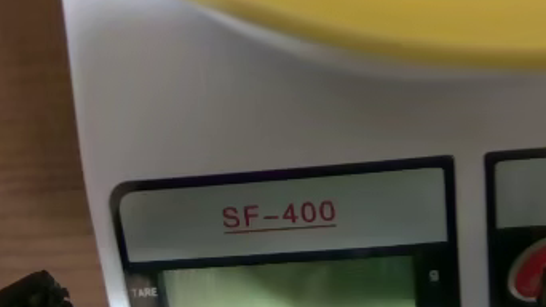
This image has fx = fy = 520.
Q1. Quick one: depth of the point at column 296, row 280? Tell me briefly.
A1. Close to 10.6 cm.

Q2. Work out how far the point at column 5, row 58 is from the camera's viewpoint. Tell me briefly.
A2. Around 13.0 cm.

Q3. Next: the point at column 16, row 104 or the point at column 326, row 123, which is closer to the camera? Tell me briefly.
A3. The point at column 326, row 123, it seems.

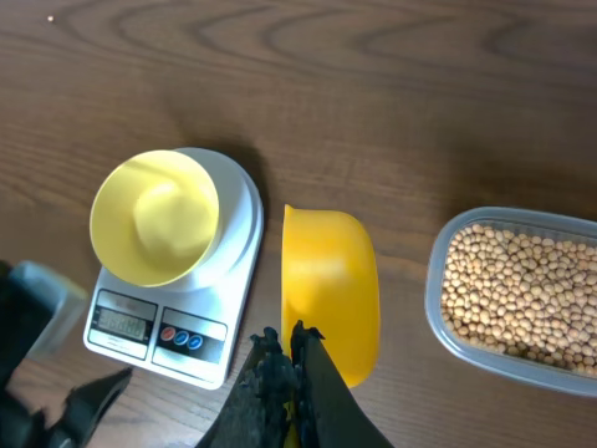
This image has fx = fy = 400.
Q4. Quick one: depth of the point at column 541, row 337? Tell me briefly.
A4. Close to 30.7 cm.

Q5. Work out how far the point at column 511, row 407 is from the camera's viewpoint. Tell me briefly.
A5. Around 34.6 cm.

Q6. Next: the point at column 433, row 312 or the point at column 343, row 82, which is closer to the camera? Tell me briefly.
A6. The point at column 433, row 312, it seems.

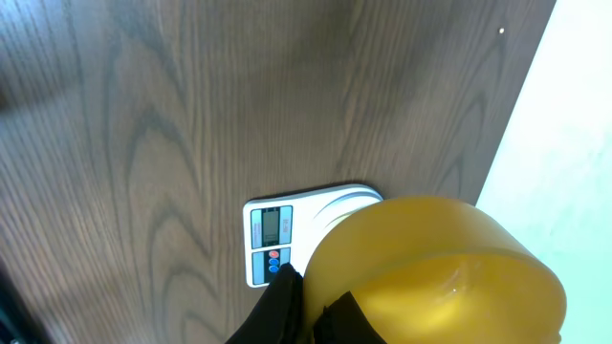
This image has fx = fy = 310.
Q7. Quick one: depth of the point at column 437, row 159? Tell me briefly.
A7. Close to 51.3 cm.

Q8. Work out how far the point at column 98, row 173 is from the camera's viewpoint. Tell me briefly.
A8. Around 30.6 cm.

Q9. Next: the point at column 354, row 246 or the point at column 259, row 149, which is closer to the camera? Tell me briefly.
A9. The point at column 354, row 246, it seems.

